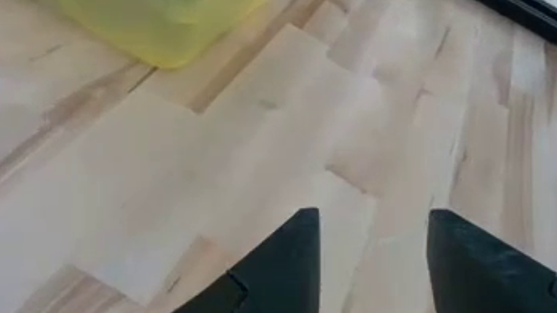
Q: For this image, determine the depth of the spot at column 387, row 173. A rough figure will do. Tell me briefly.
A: Looks like 360 mm.
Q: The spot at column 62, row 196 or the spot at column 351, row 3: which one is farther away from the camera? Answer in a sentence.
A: The spot at column 351, row 3 is further away.
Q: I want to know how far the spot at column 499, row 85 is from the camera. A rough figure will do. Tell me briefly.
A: Roughly 506 mm.
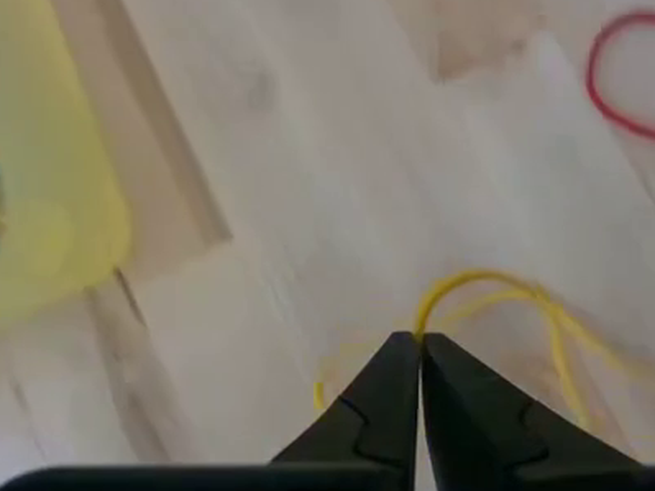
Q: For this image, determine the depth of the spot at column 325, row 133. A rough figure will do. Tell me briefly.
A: Looks like 190 mm.
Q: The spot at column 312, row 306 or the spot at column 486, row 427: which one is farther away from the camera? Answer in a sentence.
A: The spot at column 312, row 306 is further away.
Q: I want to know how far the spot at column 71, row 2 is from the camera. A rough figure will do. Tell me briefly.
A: Roughly 218 mm.
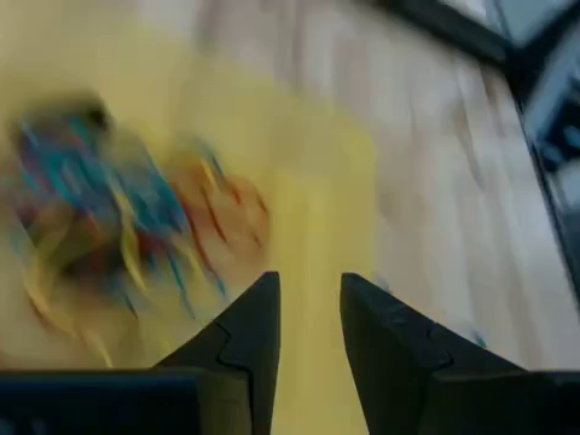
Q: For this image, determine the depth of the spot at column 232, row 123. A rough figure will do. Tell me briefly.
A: Looks like 292 mm.
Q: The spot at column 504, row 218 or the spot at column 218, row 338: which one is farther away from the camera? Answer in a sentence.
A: The spot at column 504, row 218 is further away.
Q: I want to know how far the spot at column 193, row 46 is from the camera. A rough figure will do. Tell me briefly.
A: Roughly 313 mm.
